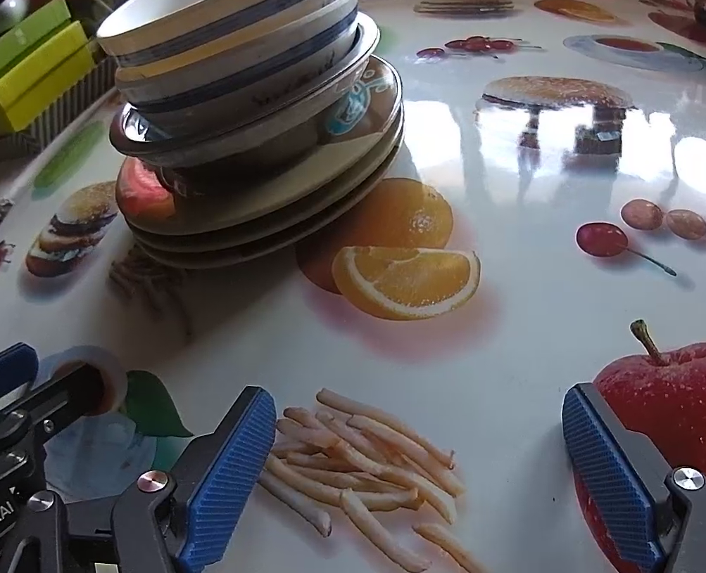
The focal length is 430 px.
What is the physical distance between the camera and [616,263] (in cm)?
13.6

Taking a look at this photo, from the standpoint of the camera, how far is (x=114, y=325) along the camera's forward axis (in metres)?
0.180

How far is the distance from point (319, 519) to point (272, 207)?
0.103m

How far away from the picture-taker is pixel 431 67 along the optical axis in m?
0.254

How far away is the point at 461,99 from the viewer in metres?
0.222

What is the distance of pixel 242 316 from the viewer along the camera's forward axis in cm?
16.3

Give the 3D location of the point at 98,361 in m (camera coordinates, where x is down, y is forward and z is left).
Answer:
(0.034, 0.169, 0.116)

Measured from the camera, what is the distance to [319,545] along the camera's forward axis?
107 mm

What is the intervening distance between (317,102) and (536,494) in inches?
5.70

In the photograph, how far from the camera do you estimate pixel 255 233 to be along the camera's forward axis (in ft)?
0.506

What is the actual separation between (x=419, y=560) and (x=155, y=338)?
132 millimetres

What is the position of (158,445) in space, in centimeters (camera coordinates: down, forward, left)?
(5.7, 13.8, 7.2)

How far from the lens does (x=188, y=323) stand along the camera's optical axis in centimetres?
16.9

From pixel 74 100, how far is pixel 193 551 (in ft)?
1.722

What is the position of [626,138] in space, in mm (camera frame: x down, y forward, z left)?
(-74, 175, -134)

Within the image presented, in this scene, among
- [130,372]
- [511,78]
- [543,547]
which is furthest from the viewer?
[511,78]

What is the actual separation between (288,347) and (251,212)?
0.049 meters

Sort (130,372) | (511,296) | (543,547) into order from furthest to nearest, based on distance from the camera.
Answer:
(130,372)
(511,296)
(543,547)

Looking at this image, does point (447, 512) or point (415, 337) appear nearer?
point (447, 512)

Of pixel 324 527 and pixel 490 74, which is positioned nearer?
pixel 324 527

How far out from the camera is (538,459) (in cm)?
10.6

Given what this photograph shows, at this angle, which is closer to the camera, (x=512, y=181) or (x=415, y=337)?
(x=415, y=337)
